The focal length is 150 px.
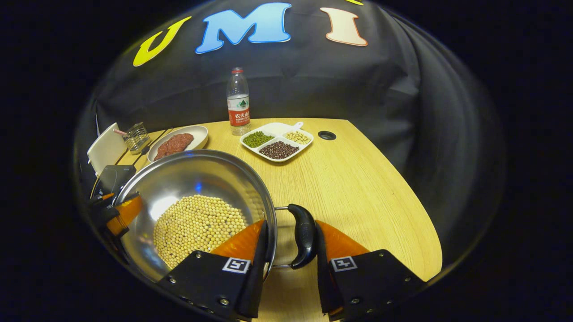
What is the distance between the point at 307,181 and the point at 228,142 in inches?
9.78

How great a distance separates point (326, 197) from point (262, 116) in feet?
1.341

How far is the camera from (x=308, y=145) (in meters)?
0.358

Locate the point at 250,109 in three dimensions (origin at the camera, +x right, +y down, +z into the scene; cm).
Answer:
(-13.6, -22.9, 47.3)

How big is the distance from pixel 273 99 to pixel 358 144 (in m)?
0.330

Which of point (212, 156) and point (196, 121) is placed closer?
point (212, 156)

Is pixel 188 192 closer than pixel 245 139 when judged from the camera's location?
Yes

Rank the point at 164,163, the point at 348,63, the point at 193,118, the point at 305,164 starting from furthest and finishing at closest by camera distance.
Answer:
the point at 193,118 > the point at 348,63 > the point at 305,164 > the point at 164,163

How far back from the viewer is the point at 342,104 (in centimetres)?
47.1

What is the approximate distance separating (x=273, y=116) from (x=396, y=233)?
1.741ft

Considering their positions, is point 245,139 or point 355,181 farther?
point 245,139

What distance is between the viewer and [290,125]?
45.5 cm

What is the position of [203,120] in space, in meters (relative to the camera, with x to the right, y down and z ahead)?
(-0.335, -0.198, 0.475)

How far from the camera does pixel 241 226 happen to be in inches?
7.06

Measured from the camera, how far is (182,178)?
0.690 feet

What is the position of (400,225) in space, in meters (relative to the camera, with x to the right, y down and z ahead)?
(0.196, 0.120, 0.168)

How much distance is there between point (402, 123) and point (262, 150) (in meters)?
0.605

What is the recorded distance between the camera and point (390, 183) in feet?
0.823

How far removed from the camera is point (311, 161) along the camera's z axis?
30.7 cm

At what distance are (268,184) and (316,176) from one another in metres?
0.093

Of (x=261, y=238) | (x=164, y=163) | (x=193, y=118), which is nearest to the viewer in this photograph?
(x=261, y=238)

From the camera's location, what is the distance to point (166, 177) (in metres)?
0.195

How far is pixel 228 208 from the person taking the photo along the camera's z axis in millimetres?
202
